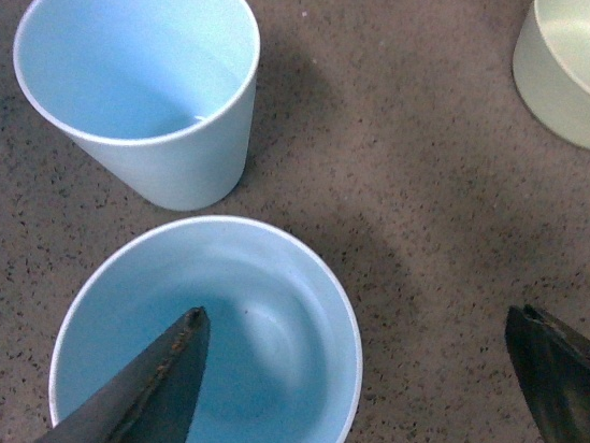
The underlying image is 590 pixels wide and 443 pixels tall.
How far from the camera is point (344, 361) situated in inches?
4.63

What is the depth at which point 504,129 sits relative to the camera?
23.9 centimetres

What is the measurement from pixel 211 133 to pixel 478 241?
14.7cm

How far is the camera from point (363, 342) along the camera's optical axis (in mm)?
195

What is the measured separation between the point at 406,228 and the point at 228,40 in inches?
4.77

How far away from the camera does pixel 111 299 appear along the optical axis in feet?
0.408

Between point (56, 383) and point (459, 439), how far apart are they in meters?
0.161

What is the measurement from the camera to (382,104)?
240 millimetres

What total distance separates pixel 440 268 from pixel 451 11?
0.558ft

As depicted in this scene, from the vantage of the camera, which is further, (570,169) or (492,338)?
(570,169)

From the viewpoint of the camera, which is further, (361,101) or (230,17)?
(361,101)

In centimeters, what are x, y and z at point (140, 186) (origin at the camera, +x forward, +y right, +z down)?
(17.2, -6.2, -1.4)

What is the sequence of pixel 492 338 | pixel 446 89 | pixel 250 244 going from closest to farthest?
pixel 250 244 < pixel 492 338 < pixel 446 89

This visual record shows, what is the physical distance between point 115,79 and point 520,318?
0.171m

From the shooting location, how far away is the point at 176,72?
0.638 ft

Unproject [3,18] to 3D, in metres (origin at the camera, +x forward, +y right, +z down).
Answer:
(0.242, -0.162, -0.113)

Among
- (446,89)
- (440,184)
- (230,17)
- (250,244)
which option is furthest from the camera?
(446,89)

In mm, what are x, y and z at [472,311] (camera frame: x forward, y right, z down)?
(202, 85, 43)

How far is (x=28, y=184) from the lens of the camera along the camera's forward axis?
0.210 m

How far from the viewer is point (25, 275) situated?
195mm

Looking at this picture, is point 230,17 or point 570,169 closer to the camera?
point 230,17

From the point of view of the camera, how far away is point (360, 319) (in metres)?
0.198

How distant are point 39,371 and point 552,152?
278 millimetres
